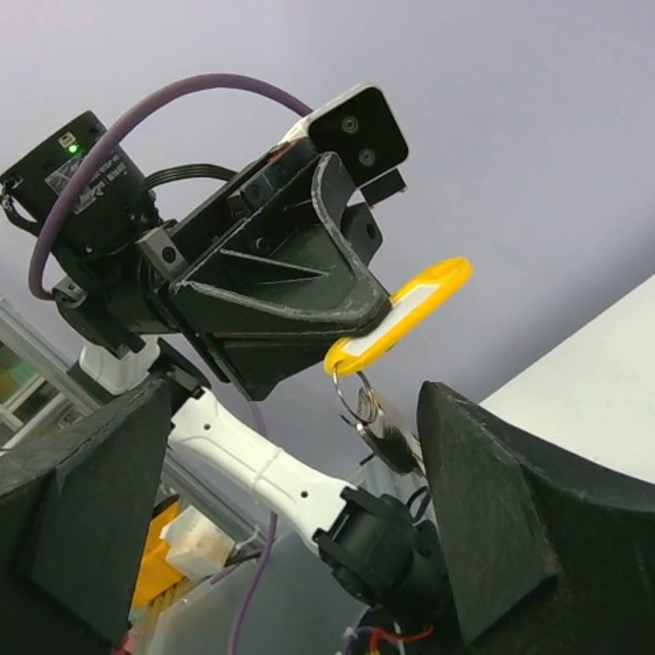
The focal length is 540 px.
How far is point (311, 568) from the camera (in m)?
0.73
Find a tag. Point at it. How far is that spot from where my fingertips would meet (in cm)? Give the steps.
Where the fingertips would meet: pixel (293, 393), depth ~ 14.9 cm
Tag: pixel (426, 292), depth ~ 13.8 cm
Ahead = object depth - fingertip depth = 13.8 - 14.9 = -1.1 cm
Right of the fingertips ~ 3.4 cm
Down from the fingertips ~ -2.7 cm
Total distance = sqrt(ahead**2 + right**2 + down**2) = sqrt((-1.1)**2 + 3.4**2 + (-2.7)**2) = 4.5 cm
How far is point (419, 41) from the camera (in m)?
0.63
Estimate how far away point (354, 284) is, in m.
0.16
